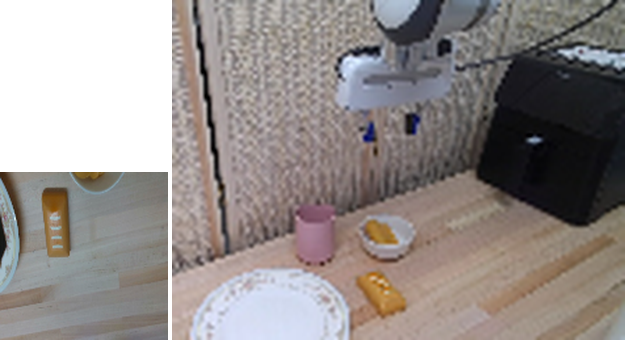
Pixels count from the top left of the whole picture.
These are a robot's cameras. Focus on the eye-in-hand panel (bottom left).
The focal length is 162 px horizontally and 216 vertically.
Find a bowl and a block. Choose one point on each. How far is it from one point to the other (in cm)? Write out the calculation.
Bowl: pixel (99, 183), depth ≈ 27.7 cm
Block: pixel (55, 222), depth ≈ 31.7 cm
Offset across the image ≈ 9.2 cm
Depth offset = 31.7 − 27.7 = 4.0 cm
Straight-line distance = √(offset across the image² + depth offset²) = √(9.2² + 4.0²) = 10.0 cm
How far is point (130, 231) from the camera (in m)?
0.35
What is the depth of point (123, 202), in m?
0.33
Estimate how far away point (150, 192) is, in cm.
31.9
